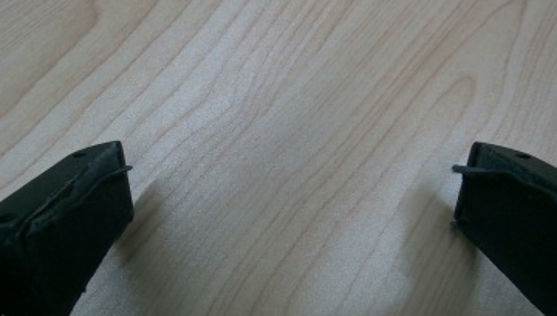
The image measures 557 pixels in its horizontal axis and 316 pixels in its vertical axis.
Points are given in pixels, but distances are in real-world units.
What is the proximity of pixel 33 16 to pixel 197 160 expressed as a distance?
0.286ft

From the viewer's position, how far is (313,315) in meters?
0.084

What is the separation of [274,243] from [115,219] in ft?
0.134

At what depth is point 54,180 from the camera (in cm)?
6.2

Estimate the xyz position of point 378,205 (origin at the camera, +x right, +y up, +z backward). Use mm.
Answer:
(28, -14, -97)

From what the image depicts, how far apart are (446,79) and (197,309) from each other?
106 mm

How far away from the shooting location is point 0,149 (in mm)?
100

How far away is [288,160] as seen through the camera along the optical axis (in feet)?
0.333

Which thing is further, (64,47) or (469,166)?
(64,47)

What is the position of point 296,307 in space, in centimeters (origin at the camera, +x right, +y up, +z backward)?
(0.4, -3.8, -8.5)

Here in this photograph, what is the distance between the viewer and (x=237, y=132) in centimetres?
10.5

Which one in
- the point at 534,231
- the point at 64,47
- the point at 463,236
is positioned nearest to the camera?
the point at 534,231

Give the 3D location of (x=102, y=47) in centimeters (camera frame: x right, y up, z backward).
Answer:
(-6.2, 3.9, -11.7)

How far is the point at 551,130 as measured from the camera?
0.108m

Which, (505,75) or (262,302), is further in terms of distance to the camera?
(505,75)

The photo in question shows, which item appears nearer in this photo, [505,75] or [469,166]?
[469,166]

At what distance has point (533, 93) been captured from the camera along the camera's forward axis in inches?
4.49

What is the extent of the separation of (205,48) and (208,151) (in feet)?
0.130

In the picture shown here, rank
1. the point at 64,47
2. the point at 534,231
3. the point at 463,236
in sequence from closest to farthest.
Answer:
the point at 534,231, the point at 463,236, the point at 64,47

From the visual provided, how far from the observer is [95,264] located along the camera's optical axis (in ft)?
0.220

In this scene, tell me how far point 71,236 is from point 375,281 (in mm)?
72

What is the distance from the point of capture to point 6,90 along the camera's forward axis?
108 mm

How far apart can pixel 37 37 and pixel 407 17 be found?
0.134 meters
